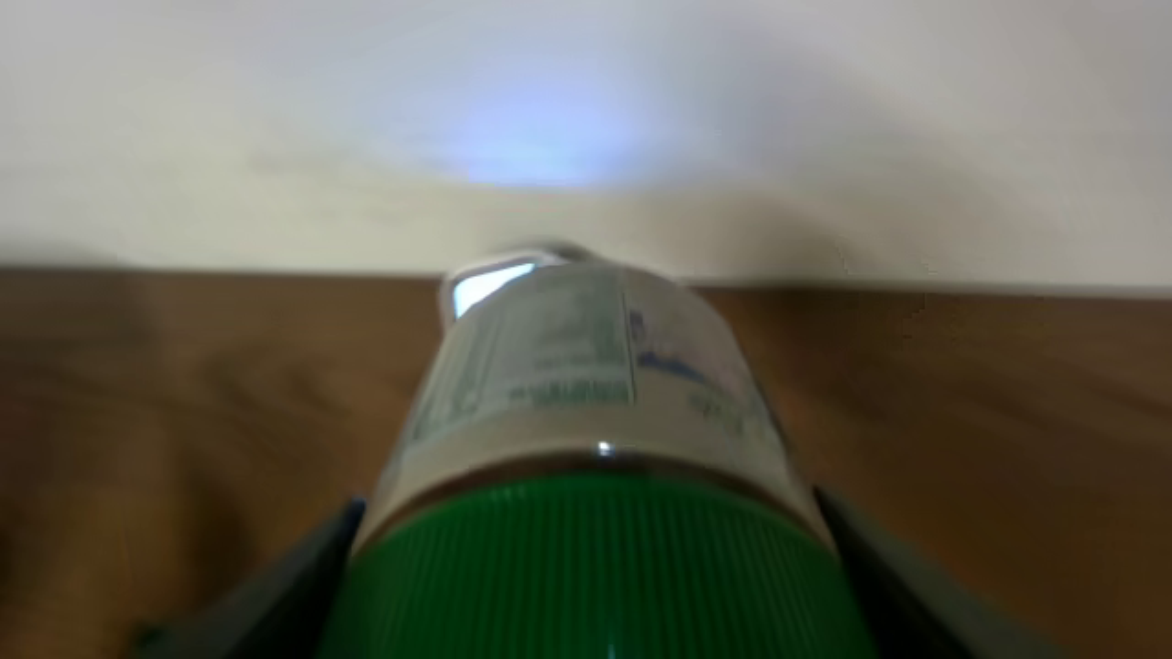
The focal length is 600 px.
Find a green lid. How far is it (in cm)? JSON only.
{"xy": [572, 566], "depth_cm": 5.3}
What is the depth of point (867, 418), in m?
0.430
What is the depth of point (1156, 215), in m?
0.388
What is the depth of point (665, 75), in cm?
34.3
